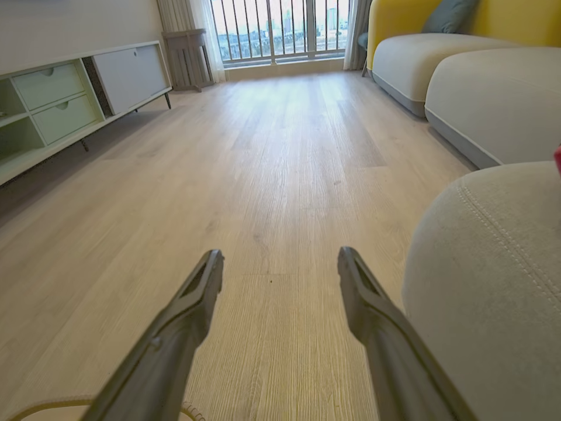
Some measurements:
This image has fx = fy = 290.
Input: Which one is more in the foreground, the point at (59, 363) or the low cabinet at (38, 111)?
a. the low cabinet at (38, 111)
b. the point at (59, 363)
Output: b
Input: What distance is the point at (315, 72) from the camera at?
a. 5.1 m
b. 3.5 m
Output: b
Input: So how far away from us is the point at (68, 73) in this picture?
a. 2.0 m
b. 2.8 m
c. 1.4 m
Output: c
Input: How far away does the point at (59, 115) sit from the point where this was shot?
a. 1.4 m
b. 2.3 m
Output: a
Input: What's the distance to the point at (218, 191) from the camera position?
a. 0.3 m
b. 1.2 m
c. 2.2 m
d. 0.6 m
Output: b
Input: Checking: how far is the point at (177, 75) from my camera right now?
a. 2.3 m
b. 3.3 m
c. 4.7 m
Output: b
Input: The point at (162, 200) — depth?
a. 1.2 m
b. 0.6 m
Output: a
